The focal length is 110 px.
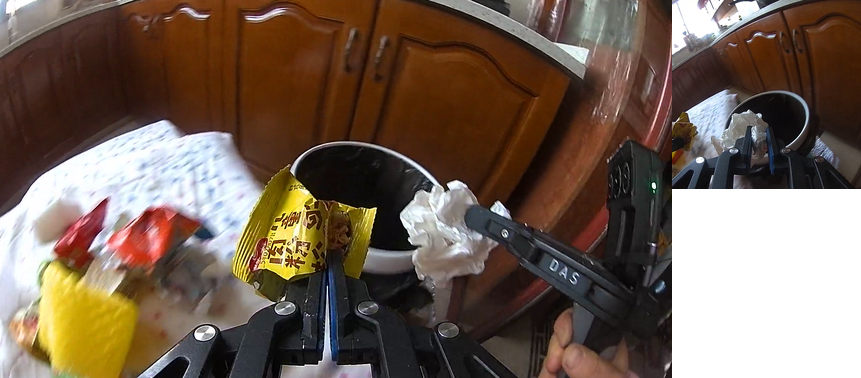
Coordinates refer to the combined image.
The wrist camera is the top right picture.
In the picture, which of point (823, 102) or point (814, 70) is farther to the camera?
point (823, 102)

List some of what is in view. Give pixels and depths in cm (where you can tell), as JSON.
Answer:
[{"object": "crumpled white paper ball", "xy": [745, 122]}, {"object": "yellow wrapper", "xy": [683, 130], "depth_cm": 14.5}]

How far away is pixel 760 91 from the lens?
1.01 meters

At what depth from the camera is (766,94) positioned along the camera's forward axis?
1.071 ft

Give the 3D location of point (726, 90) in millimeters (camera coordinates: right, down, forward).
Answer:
(-254, -26, 688)

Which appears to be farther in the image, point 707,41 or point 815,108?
point 707,41

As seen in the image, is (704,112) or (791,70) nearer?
(704,112)

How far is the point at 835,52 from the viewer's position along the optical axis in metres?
0.33

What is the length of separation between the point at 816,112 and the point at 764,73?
44.0 centimetres

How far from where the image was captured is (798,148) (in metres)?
0.18

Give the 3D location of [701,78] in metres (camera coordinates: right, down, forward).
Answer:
(-0.931, -0.241, 1.407)

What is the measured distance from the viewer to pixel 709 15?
1386 millimetres

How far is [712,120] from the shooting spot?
341 millimetres

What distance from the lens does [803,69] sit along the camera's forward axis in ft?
1.65

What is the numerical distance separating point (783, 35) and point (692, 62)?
1381 millimetres

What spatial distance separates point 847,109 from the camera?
418mm

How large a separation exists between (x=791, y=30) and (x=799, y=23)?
59mm

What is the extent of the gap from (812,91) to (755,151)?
0.51 meters
